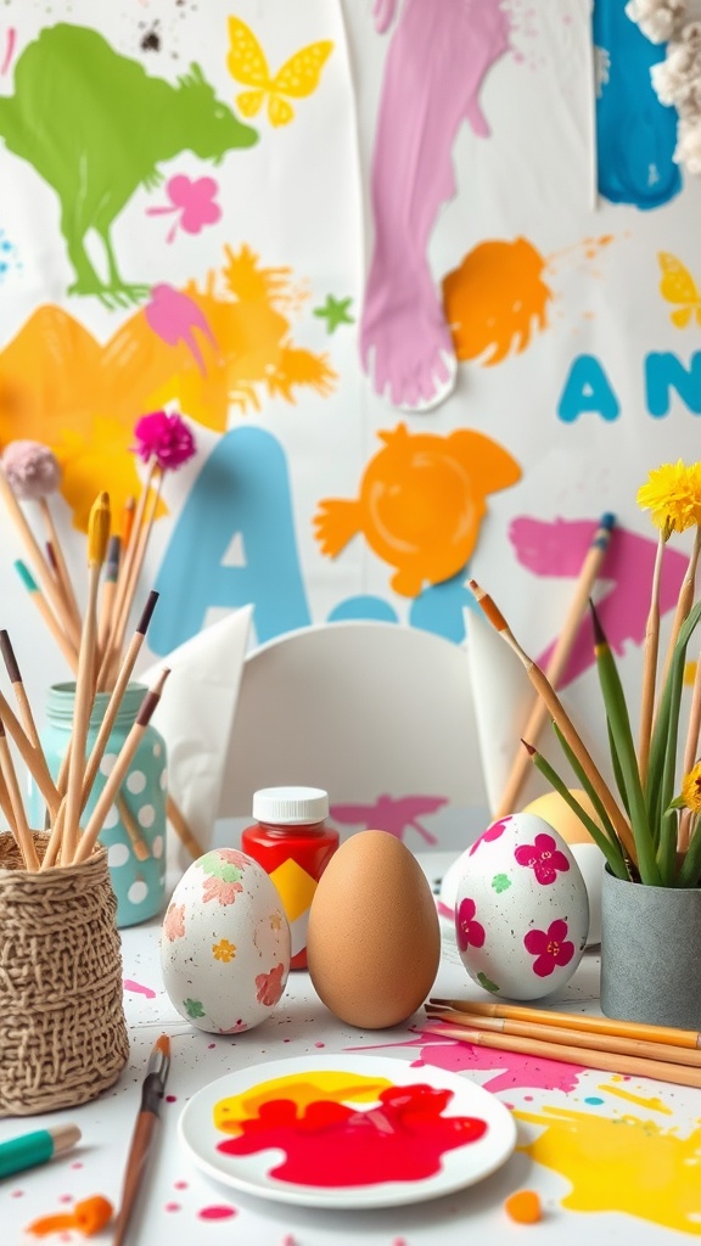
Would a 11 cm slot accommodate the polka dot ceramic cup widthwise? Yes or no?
Yes

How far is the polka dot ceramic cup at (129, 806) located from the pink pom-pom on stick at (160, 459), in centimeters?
Roughly 18.8 cm

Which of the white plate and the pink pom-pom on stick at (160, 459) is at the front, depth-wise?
The white plate

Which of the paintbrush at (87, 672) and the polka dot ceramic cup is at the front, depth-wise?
The paintbrush

